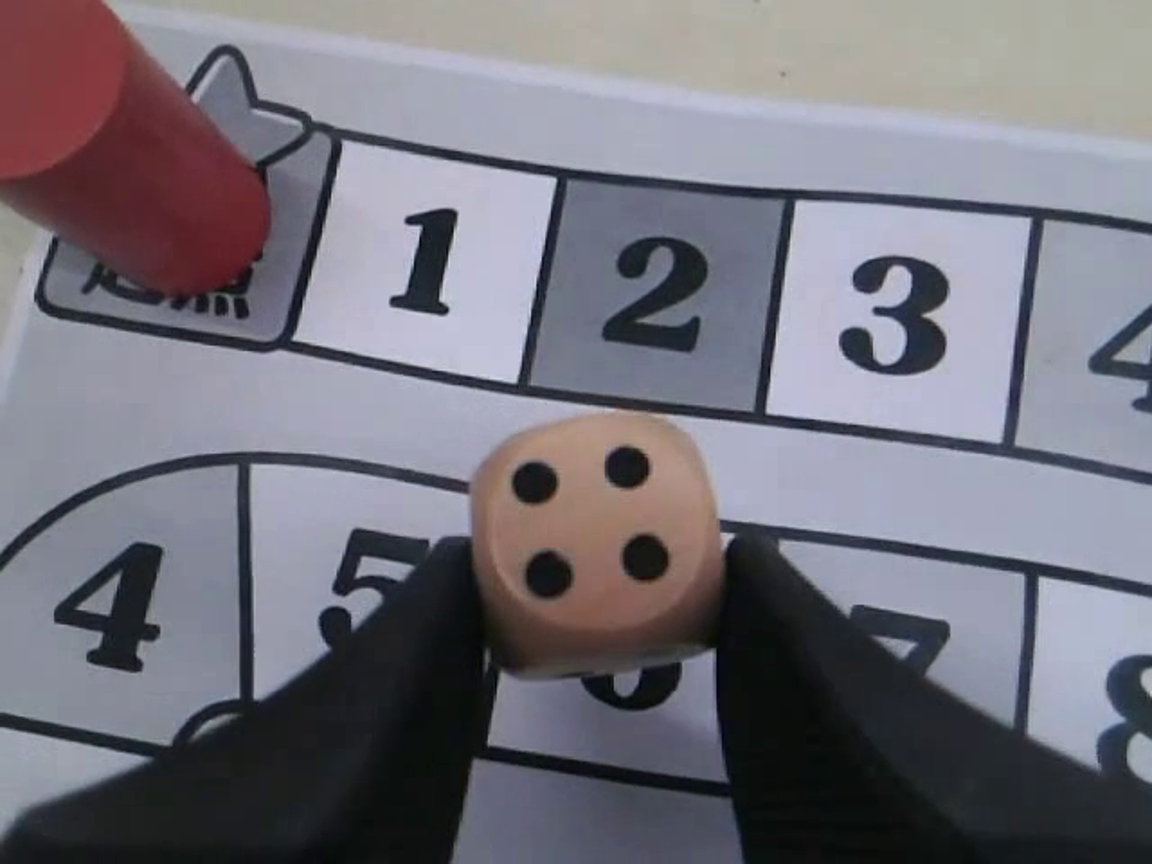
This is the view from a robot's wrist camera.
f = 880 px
Question: Which way across the photo must the die near <598, 544> be dragged so that it reaches the numbered paper board near <890, 314>? Answer right or left.
Answer: right

Question: To get to the die near <598, 544>, does the numbered paper board near <890, 314> need to travel up or down in the frame?
Answer: down

Question: Is the die near <598, 544> wider than a width of 2.2 inches? Write 1 for yes and 0 for no.
Answer: 0

Question: Okay, so there's the die near <598, 544>. Is the numbered paper board near <890, 314> farther from the camera than that, or closer?
Answer: farther

